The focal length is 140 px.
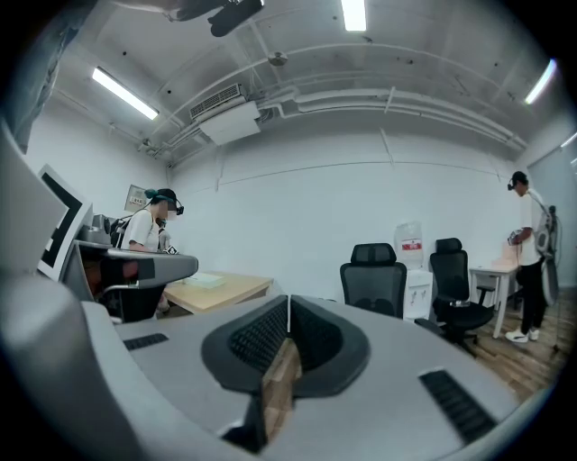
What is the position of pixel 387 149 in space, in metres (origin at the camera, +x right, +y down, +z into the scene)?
(1.224, -1.003, 1.326)

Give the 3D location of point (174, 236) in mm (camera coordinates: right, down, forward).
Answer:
(-2287, 135, 2265)

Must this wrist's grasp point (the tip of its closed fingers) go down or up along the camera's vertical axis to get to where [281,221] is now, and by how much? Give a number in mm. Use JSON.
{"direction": "up", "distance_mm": 144}

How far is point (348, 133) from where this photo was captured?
59.21 inches

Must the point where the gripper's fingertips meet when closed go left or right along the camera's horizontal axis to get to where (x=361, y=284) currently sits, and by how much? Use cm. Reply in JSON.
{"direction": "right", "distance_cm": 55.1}

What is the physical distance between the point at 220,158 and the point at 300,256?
7.088 ft

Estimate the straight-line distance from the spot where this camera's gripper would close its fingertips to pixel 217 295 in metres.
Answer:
0.934

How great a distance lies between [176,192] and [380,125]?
3.962 m

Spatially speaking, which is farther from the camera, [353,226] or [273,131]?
[273,131]

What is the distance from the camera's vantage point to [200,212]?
2077mm

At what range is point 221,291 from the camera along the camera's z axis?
0.920m

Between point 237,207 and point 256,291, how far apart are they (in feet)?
3.914

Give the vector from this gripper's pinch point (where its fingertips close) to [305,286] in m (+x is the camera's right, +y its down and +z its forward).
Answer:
(0.187, 0.567, 1.299)

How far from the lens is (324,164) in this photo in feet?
5.065

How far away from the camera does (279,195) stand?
5.446ft

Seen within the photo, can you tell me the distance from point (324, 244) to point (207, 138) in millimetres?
2882

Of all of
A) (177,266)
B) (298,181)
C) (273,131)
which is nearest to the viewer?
(177,266)

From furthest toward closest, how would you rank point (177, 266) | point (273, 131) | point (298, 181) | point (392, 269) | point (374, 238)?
point (273, 131) > point (298, 181) > point (374, 238) > point (392, 269) > point (177, 266)

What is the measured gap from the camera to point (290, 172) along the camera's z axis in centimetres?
166.4

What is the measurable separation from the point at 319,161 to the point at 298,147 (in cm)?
39.0

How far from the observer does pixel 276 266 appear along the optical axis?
5.048ft

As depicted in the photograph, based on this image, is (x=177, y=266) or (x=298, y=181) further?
(x=298, y=181)

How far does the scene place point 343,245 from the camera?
1353mm

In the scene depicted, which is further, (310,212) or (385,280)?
(310,212)

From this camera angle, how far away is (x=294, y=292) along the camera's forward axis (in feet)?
4.693

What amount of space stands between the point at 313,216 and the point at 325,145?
3.210 ft

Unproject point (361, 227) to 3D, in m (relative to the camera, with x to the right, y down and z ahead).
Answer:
(0.765, -0.024, 1.320)
